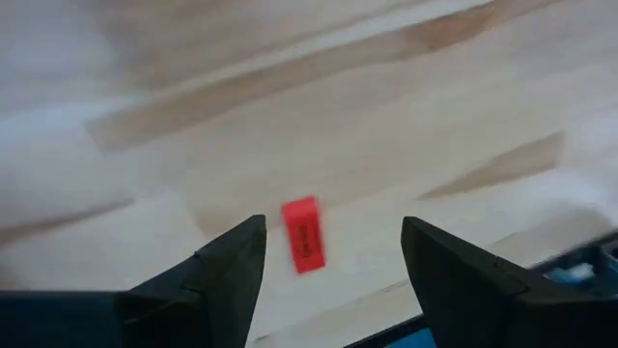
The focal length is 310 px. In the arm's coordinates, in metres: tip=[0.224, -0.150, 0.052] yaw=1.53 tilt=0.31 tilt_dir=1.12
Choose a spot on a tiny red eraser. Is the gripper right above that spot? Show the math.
Tiny red eraser: at (303, 235)
Going straight down, the gripper lands at: (294, 157)
Error right in the picture ≈ 0.004 m
Error up in the picture ≈ -0.053 m
Picture right, in the arm's axes = (cos(yaw), sin(yaw)) = (cos(1.53), sin(1.53)) = (0.041, 0.999)
Picture up, in the arm's axes = (-sin(yaw), cos(yaw)) = (-0.999, 0.041)
Move = error right × picture right + error up × picture up = 0.004 × (0.041, 0.999) + (-0.053) × (-0.999, 0.041) = (0.053, 0.002) m
Target = tip + move = (0.224, -0.150) + (0.053, 0.002) = (0.277, -0.148) m
Length of the move = √(0.053² + 0.002²) = 0.053 m
Lined up (within 0.02 m)? 0.053 ≥ 0.02, so no
